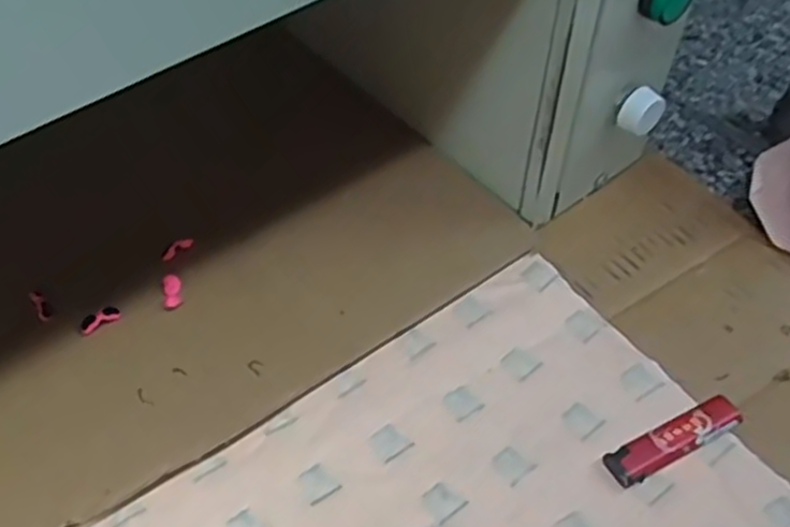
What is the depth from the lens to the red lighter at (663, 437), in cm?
41.3
